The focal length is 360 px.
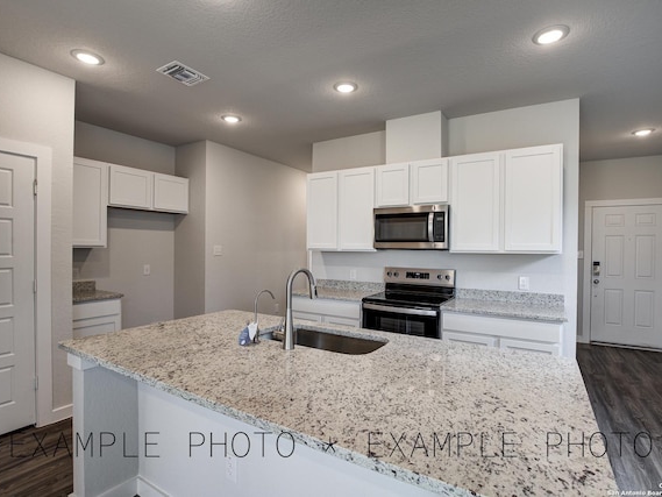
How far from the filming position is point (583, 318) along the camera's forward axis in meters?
5.17

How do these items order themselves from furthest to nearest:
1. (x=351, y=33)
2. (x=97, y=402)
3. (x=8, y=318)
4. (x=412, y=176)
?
(x=412, y=176)
(x=8, y=318)
(x=351, y=33)
(x=97, y=402)

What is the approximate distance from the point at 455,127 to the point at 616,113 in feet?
4.69

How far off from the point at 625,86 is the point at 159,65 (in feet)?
11.5

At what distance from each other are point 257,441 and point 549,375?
1.16 m

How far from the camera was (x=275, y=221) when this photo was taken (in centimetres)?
537

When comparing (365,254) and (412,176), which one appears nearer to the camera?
(412,176)

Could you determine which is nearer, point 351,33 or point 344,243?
point 351,33

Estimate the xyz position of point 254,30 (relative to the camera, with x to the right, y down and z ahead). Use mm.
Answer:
(-456, -1296, 2138)

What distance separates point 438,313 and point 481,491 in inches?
87.3

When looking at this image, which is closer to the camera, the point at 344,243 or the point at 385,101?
the point at 385,101

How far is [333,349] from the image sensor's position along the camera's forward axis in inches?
80.1

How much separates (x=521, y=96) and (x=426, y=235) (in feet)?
4.51

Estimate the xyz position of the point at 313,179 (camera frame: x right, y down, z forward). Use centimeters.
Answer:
(-19, -74, 385)

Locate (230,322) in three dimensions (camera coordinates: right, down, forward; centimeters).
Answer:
(-61, 45, 220)

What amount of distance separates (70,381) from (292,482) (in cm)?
245

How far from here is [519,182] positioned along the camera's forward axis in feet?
9.30

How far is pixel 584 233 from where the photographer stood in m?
5.09

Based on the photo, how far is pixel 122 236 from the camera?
13.2 ft

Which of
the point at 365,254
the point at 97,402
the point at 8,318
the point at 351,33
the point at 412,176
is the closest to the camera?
the point at 97,402

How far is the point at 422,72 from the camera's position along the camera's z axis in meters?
2.59

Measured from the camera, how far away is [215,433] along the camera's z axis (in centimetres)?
157

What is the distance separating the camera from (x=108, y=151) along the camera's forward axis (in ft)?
13.0
